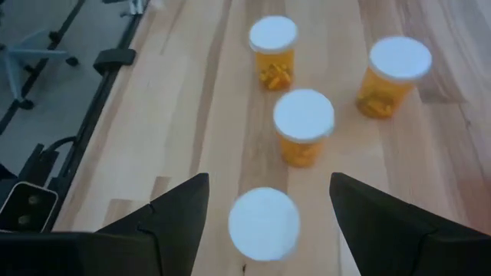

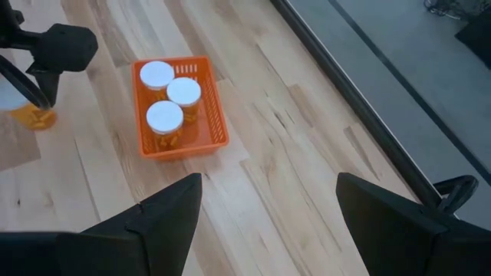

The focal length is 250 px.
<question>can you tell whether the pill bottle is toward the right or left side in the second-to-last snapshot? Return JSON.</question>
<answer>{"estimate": "right"}</answer>
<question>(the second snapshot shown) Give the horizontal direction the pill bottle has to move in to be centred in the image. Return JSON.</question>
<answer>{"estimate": "right"}</answer>
